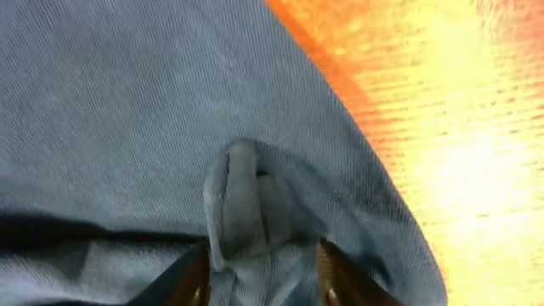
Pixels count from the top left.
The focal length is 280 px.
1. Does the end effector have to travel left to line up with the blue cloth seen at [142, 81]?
Yes.
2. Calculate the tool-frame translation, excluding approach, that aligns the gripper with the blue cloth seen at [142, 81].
You'd move 47 millimetres left and 53 millimetres up.
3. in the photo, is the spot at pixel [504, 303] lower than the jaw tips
Yes.
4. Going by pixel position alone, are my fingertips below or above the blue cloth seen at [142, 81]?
The fingertips appear below the blue cloth seen at [142, 81] in the image.
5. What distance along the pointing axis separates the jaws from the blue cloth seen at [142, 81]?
Something like 32 millimetres.
